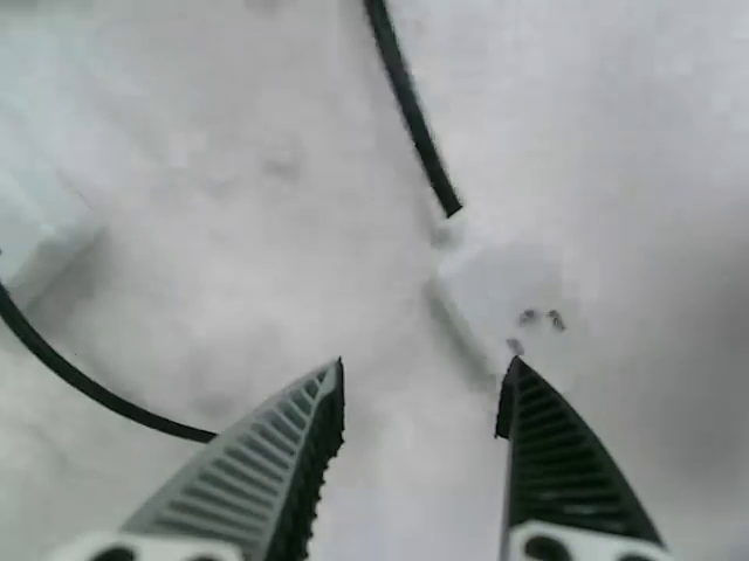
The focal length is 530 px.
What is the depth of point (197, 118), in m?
0.129
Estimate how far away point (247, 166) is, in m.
0.133
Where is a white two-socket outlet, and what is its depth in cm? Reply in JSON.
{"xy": [48, 222], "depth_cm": 12.7}
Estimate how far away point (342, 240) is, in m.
0.139
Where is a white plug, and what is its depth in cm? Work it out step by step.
Position in the image: (500, 292)
Edge pixels: (456, 331), (560, 276)
Span in pixels = sqrt((560 - 456)^2 + (331 - 276)^2) = 118 px
Actual span ≈ 3.1 cm
Distance from the camera = focal length * actual span / span in pixels = 530 * 3.1 / 118 = 13.9 cm
